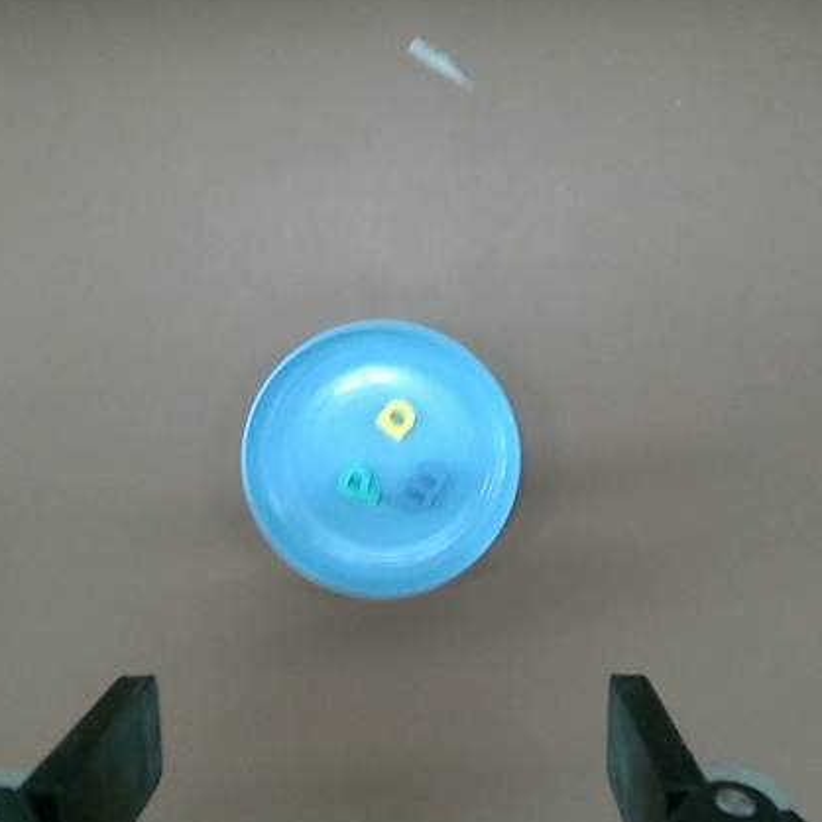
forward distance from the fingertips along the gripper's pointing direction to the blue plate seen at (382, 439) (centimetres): 39.6
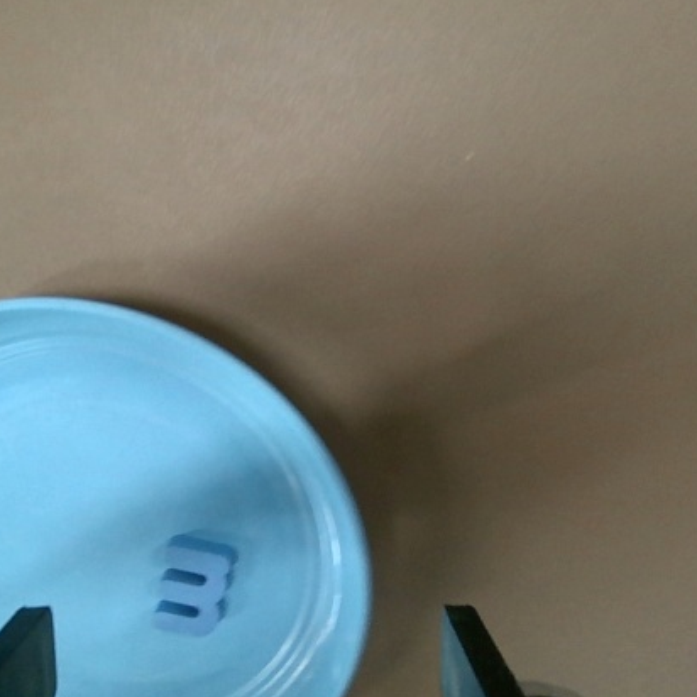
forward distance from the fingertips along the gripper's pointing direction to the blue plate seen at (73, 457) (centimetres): 6.5
